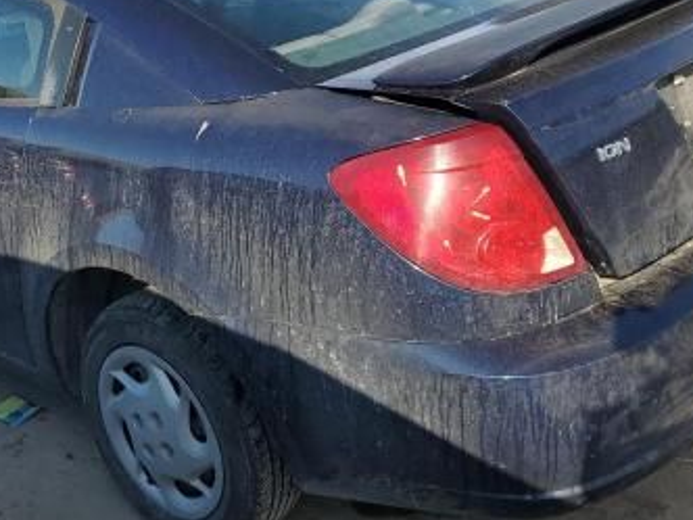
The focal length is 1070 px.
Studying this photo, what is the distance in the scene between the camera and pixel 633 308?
222cm

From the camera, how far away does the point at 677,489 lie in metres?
2.90

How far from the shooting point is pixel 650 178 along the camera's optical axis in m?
2.30

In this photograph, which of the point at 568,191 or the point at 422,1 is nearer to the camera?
the point at 568,191

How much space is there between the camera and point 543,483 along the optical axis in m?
2.14

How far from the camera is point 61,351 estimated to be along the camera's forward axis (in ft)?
9.54

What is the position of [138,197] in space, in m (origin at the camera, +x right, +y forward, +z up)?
(-0.48, 2.45, 0.14)

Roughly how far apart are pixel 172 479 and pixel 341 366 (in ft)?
2.46

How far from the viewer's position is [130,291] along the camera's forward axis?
9.00 feet

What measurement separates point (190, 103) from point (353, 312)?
0.65m

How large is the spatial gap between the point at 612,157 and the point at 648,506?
3.47ft

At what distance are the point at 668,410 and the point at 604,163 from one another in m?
0.51

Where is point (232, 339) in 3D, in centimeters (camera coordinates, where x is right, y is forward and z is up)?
(-25, 237, -18)

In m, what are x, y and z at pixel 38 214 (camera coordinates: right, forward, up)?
(-0.80, 2.72, 0.12)

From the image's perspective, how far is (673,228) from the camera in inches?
93.1

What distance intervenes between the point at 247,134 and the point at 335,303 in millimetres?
415

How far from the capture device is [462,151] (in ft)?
6.80

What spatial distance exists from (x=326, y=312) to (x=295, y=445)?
38 centimetres

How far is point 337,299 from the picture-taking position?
2.16 metres

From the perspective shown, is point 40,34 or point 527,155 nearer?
point 527,155
